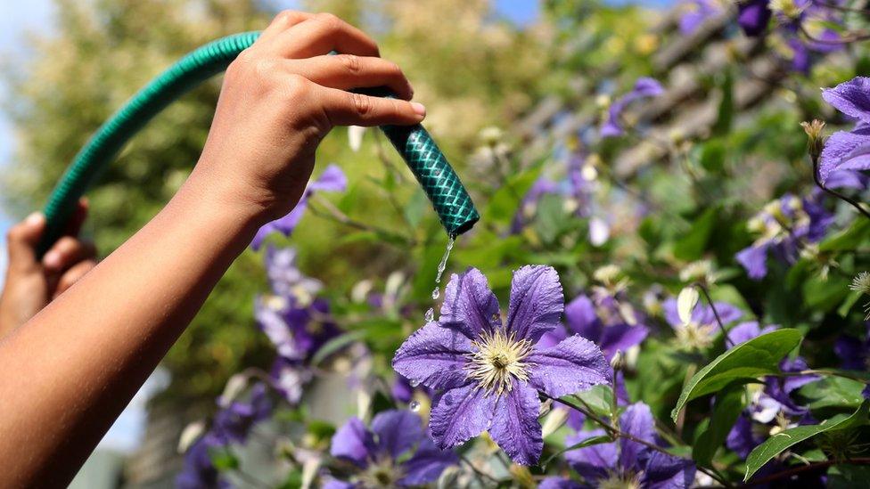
Does the purple flower at [498, 362] fit in 20 centimetres of space side to side?
Answer: yes
What would a ruler say the green leaf at [740, 365] is, lengthwise?
Answer: 8.3 centimetres
To pick up the flower petal at [568, 367], how wide is it across?
Answer: 2.9 centimetres
